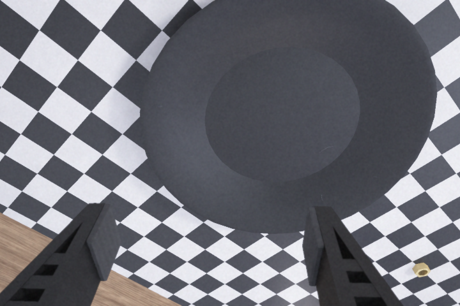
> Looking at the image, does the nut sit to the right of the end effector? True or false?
true
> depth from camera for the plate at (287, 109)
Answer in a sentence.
I'd say 232 millimetres.
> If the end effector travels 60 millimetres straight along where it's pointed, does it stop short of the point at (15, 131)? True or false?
true
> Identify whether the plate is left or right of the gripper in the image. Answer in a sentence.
Pretty sure it's right.
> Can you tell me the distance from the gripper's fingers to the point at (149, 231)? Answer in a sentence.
The point at (149, 231) is 219 millimetres away.
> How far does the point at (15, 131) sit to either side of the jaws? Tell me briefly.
154 millimetres left to line up with the point at (15, 131).
